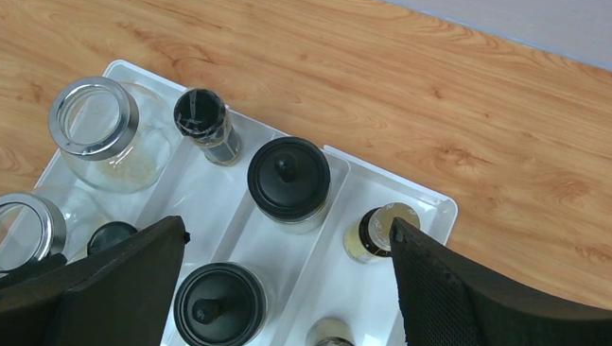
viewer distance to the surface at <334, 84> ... 44.2 cm
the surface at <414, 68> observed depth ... 44.4 cm
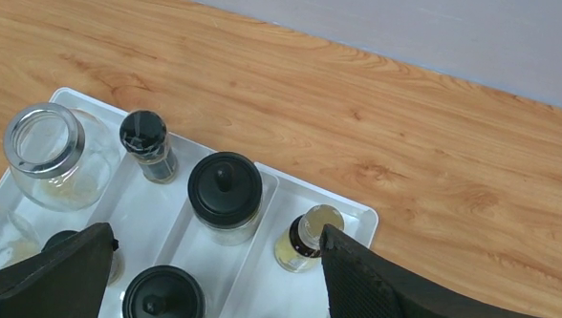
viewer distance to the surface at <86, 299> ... 11.6 cm
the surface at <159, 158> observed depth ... 37.0 cm
